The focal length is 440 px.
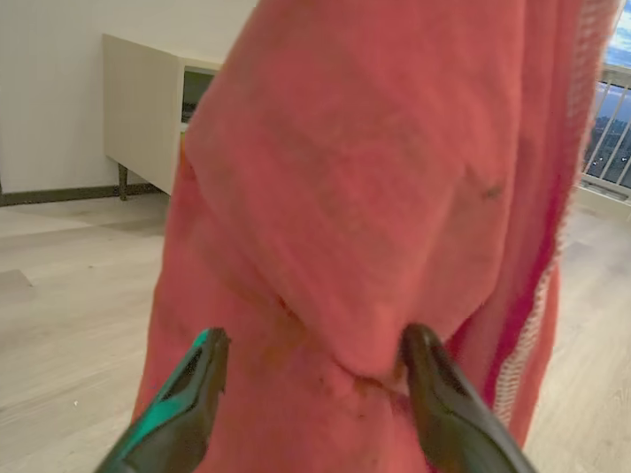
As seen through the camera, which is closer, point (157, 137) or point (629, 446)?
point (629, 446)

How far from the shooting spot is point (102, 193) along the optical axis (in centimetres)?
148.2

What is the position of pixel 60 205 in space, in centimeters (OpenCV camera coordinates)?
(-81.8, -9.7, 140.9)

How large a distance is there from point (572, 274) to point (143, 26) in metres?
1.835

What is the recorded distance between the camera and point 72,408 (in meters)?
0.707

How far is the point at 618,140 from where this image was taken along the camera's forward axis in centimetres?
316.4

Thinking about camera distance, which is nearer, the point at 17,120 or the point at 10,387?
the point at 10,387

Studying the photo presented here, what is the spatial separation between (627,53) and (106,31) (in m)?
3.317

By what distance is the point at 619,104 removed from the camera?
3.128 m

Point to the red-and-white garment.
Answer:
(366, 171)

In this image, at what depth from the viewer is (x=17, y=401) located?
0.694 meters

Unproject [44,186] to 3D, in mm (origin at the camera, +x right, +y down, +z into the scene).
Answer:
(-834, -151, 1352)

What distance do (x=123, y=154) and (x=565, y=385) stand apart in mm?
1397

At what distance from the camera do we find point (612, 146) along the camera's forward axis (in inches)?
125.56

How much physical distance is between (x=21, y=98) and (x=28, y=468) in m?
1.023

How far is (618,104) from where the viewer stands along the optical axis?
3.135m

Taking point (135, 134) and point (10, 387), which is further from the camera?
point (135, 134)

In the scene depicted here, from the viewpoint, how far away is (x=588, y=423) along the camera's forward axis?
94.8 centimetres
